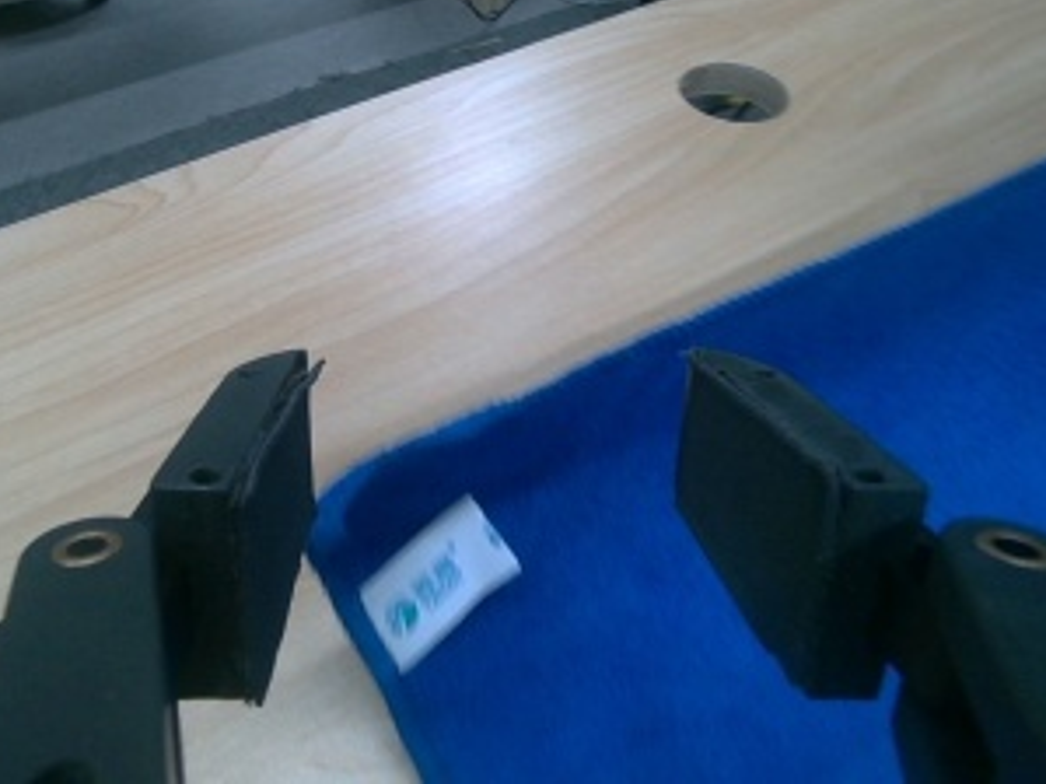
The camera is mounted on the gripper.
What's the grasp width for the small white tag?
Around 0.022 m
wondering how long the small white tag is
Around 0.037 m
i need the depth for the blue cloth
Around 0.246 m
